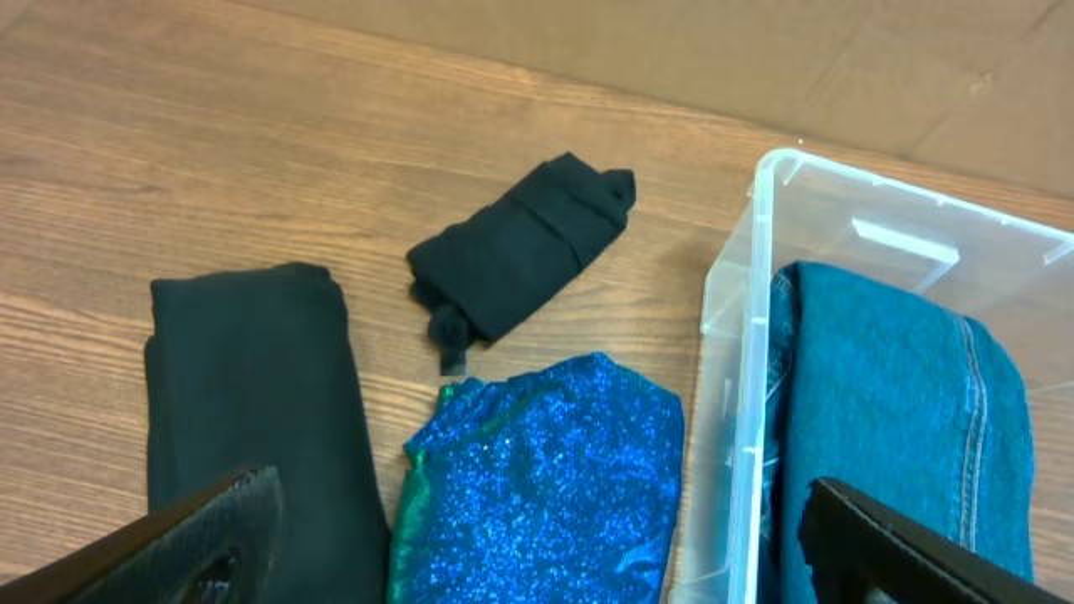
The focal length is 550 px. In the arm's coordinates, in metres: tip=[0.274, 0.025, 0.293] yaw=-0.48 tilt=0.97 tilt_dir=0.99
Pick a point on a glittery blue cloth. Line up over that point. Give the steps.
Glittery blue cloth: at (539, 505)
Going straight down, the gripper lands at: (468, 568)
Offset right in the picture ≈ 0.038 m
Offset up in the picture ≈ 0.035 m
Picture right, in the arm's axes = (cos(yaw), sin(yaw)) = (cos(-0.48), sin(-0.48)) = (0.887, -0.462)
Picture up, in the arm's axes = (-sin(yaw), cos(yaw)) = (0.462, 0.887)
Move = offset right · picture right + offset up · picture up = 0.038 · (0.887, -0.462) + 0.035 · (0.462, 0.887) = (0.050, 0.013) m
New position = tip + move = (0.274, 0.025) + (0.050, 0.013) = (0.324, 0.038) m
Distance to move = √(0.050² + 0.013²) = 0.052 m
Lined up to begin with (within 0.02 m)? 0.052 ≥ 0.02, so no
